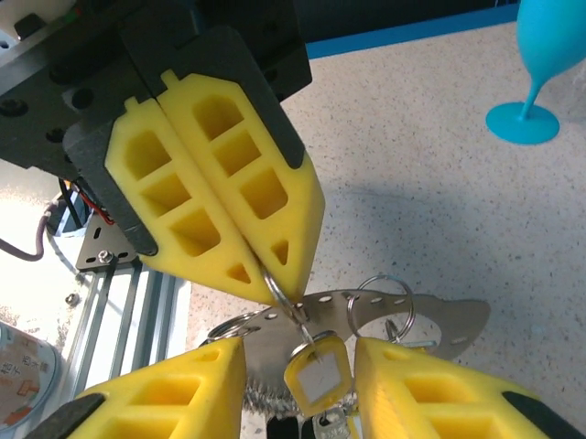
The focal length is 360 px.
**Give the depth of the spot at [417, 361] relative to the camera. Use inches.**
2.9 in.

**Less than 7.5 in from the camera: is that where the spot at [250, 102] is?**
yes

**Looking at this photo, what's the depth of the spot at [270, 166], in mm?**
Depth: 90 mm.

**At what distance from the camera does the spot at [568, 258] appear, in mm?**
302 mm, roughly.

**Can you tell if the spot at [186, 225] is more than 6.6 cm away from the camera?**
yes

